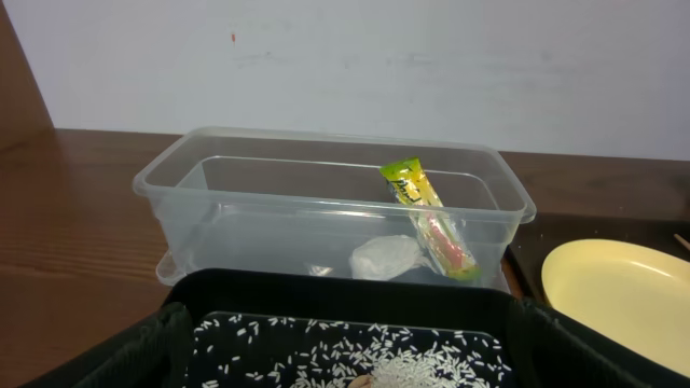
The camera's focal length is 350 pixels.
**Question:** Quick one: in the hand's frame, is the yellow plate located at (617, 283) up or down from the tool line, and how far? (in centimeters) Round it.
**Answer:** 15 centimetres down.

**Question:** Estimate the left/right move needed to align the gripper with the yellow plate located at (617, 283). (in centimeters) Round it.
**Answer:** 26 centimetres right.

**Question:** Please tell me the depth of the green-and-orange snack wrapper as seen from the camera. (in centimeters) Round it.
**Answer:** 34 centimetres.

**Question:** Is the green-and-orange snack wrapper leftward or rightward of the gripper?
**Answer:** Right.

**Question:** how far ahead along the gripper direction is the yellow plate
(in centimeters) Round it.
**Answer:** 19 centimetres.

